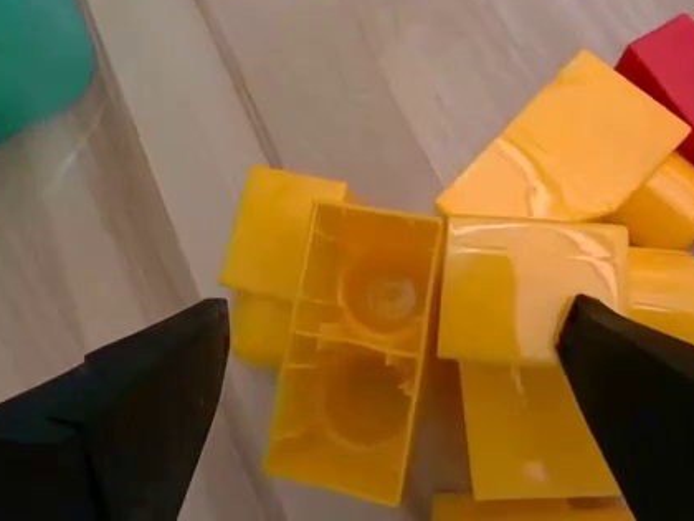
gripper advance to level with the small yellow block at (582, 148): 1.0 in.
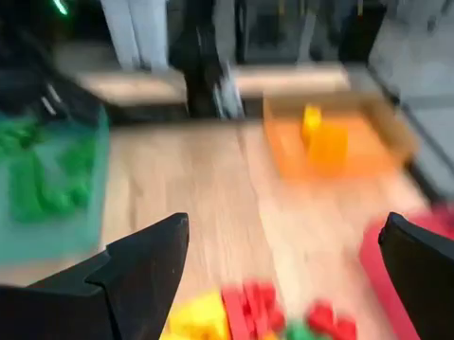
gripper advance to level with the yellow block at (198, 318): 6.9 in.
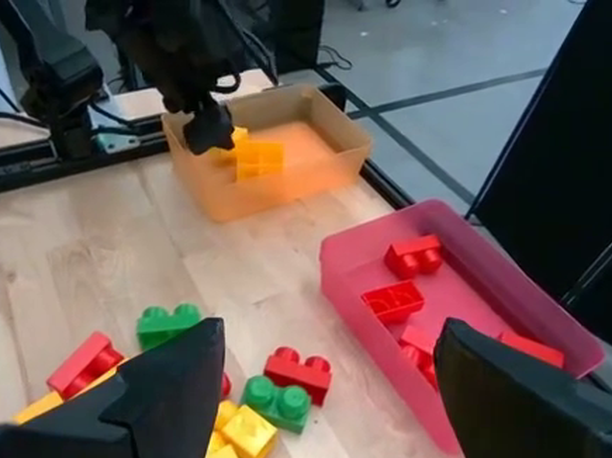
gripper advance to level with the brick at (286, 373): 10.5 in.
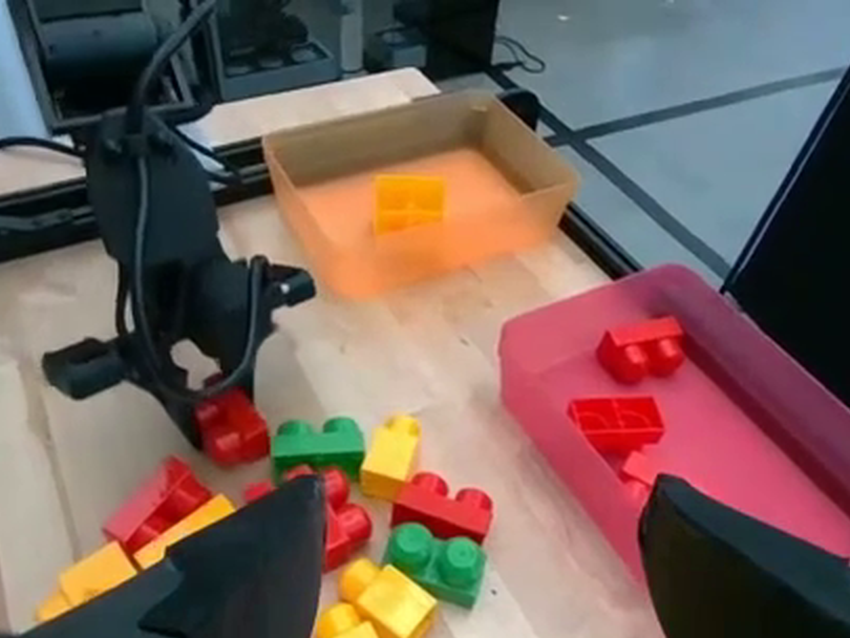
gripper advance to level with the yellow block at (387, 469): 12.2 in.
